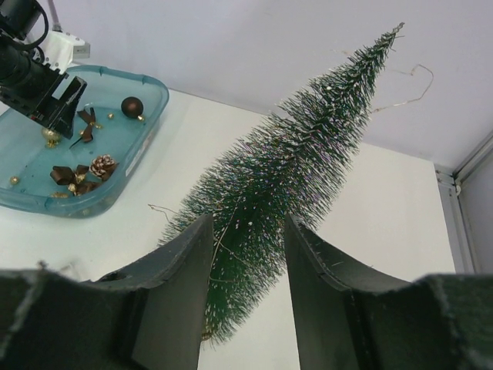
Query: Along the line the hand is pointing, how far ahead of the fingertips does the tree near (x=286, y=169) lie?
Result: Looks like 2.1 in.
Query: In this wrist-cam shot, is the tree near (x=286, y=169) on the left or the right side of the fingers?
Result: Confirmed: right.
